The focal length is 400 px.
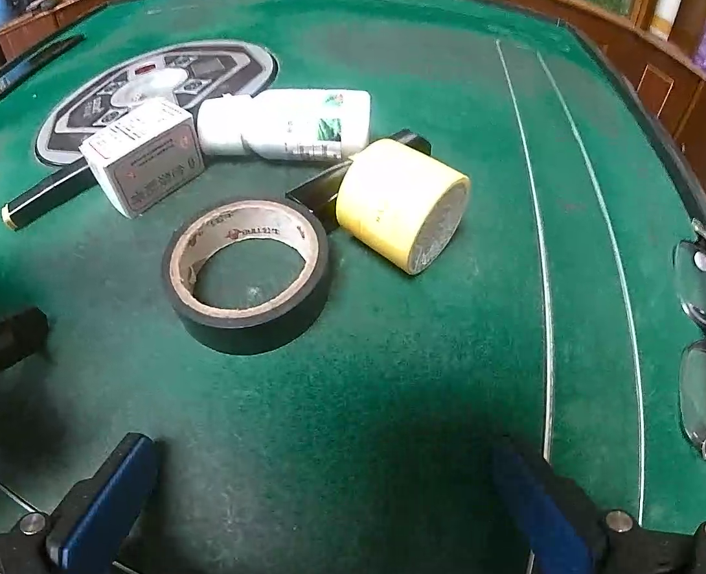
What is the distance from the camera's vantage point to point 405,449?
0.110 meters

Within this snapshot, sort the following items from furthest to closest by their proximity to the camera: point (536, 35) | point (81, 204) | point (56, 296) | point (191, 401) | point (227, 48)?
point (536, 35) → point (227, 48) → point (81, 204) → point (56, 296) → point (191, 401)

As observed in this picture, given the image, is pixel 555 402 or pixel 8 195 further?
pixel 8 195

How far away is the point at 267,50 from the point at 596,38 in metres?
1.151

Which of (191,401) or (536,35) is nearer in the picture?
(191,401)

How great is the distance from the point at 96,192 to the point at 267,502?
0.172 m

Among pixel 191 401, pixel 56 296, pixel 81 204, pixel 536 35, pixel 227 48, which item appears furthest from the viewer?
pixel 536 35

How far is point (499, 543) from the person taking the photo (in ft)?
0.305

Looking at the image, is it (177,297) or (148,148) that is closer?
(177,297)

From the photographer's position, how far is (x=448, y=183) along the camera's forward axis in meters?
0.119

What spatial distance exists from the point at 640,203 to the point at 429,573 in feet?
0.738

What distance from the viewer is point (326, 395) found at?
0.118 metres

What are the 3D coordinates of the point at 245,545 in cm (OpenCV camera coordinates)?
(-2.9, 7.1, 9.0)

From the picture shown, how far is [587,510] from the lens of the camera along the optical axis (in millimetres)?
66

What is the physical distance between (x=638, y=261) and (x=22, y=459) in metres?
0.277

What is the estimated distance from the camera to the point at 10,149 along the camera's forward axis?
209 millimetres

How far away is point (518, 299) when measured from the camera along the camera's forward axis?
143 millimetres

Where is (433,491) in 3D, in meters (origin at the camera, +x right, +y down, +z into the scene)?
(0.024, 0.058, 0.102)

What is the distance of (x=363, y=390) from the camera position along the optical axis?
0.394 feet

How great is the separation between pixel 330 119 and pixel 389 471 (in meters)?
0.135

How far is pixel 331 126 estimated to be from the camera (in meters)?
0.159

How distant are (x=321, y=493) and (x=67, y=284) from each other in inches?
5.23

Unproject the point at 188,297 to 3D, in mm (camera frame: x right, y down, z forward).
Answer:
(-51, 3, 116)
